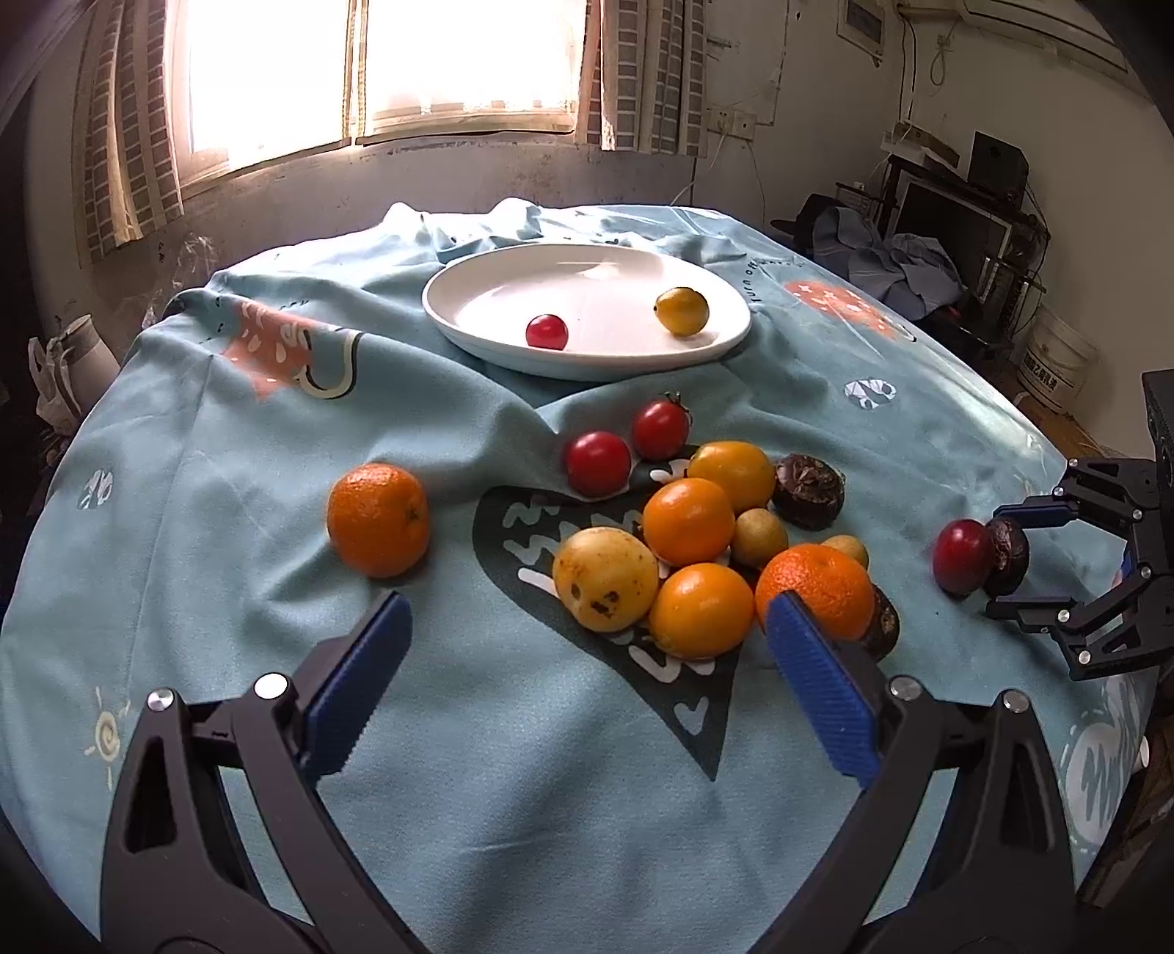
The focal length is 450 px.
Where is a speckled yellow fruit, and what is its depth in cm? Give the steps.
Pixel: (605, 574)
Edge pixels: (571, 535), (641, 618)
Apparent span = √((641 - 571)² + (618 - 535)²) = 109 px
True span ≈ 3.9 cm
Distance from the camera = focal length · true span / apparent span = 450 · 3.9 / 109 = 16.1 cm
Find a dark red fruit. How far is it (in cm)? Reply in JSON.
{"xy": [963, 551], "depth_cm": 16.3}
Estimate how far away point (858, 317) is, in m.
0.41
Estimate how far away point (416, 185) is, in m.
0.88
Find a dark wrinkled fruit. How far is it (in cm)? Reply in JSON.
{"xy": [808, 492], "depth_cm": 20.4}
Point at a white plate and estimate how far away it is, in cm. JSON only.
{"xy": [483, 303], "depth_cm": 35.3}
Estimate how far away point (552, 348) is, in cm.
28.3
